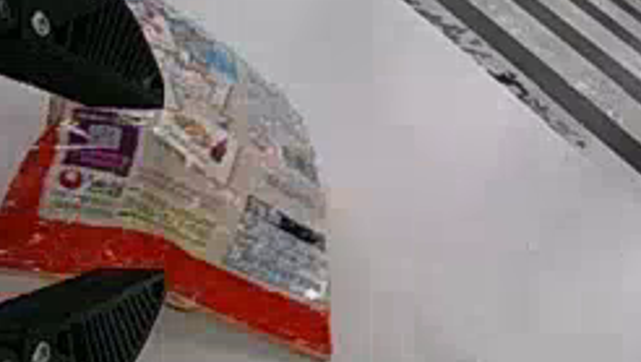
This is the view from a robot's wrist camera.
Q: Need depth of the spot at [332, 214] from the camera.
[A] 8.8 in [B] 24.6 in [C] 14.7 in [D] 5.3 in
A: C
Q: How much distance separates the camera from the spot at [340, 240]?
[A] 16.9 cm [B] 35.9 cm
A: B
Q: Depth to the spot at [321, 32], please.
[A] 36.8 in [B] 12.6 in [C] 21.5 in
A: C
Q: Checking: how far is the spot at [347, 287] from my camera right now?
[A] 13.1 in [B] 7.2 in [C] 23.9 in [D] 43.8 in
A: A
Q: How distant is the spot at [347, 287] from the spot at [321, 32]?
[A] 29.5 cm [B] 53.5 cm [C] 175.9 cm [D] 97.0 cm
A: A
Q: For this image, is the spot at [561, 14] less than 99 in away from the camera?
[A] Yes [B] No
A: B
